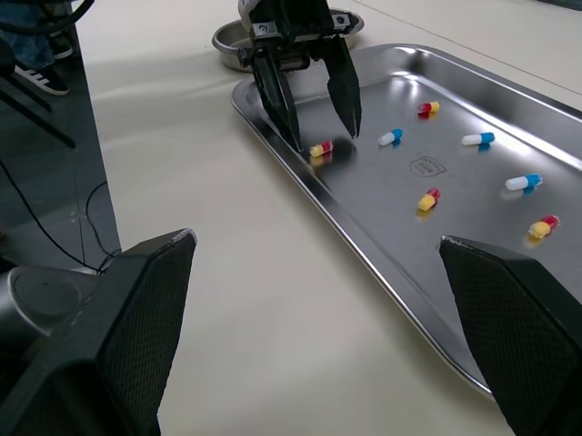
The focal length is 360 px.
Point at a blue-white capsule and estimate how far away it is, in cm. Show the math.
Location: (530, 181)
Edges: (505, 185), (542, 178)
Span in the image = sqrt((542 - 505)**2 + (185 - 178)**2) = 38 px
Real span ~ 2.3 cm
Distance = focal length * real span / span in the image = 360 * 2.3 / 38 = 21.8 cm
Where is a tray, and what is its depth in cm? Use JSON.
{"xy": [368, 191], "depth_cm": 23.7}
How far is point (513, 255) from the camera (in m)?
0.079
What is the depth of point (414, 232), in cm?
20.9
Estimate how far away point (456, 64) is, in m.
0.319
